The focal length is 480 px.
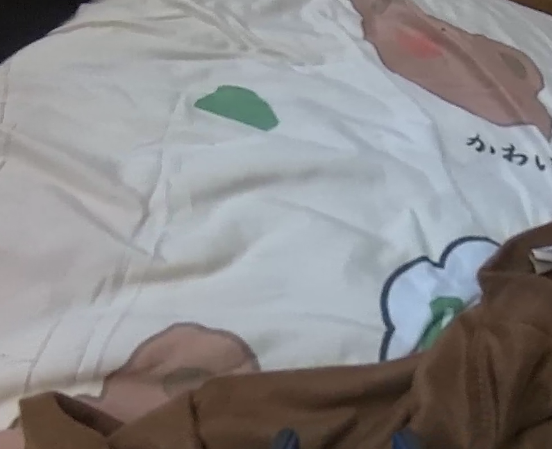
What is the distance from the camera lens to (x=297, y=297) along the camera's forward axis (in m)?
0.236

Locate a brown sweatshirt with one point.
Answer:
(542, 365)

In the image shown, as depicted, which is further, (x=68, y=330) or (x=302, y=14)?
(x=302, y=14)

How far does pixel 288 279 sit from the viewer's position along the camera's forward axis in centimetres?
24.2

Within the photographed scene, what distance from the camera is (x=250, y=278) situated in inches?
9.47

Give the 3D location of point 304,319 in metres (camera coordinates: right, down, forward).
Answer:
(0.014, 0.046, 0.230)

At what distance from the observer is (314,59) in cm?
34.0

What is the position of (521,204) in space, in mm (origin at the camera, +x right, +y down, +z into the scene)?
(161, -19, 288)

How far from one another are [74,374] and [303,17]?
0.312 m

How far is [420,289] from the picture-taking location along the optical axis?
24.3 cm

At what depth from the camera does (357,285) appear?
0.243 m

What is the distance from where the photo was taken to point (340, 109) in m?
0.314

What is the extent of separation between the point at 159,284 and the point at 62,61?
0.195 m

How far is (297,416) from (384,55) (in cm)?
29.2

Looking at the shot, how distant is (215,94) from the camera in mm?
308

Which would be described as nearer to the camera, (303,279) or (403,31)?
(303,279)

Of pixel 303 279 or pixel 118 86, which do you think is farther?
pixel 118 86

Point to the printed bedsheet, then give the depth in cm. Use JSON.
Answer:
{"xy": [221, 211], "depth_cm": 26.1}

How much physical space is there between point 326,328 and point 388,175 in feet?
0.363
